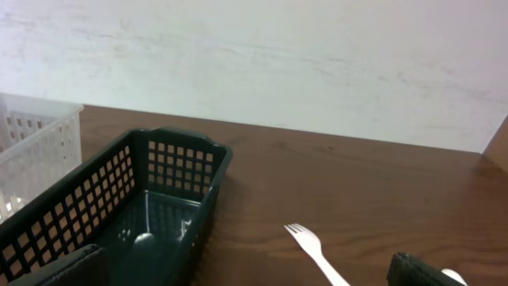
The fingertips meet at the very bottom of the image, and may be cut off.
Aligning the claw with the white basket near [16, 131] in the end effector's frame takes 0.304 m left and 0.051 m down.
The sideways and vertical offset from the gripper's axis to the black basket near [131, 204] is 0.141 m left and 0.125 m down.
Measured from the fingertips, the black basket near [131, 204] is 0.302 m away.
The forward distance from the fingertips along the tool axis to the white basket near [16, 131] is 0.297 m.
